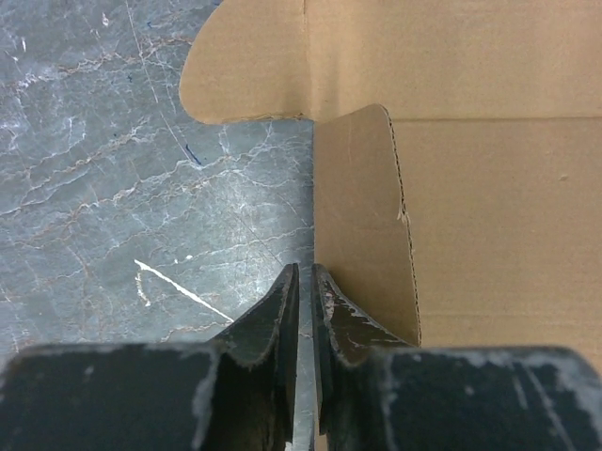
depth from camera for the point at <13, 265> 18.6 cm
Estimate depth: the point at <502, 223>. 16.1 cm
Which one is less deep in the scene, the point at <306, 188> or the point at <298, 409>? the point at <306, 188>
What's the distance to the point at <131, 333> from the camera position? 19.1 cm
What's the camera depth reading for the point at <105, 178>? 17.3 cm
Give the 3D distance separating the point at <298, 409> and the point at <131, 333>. 9.8 cm
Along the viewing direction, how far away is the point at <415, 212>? 16.2 cm
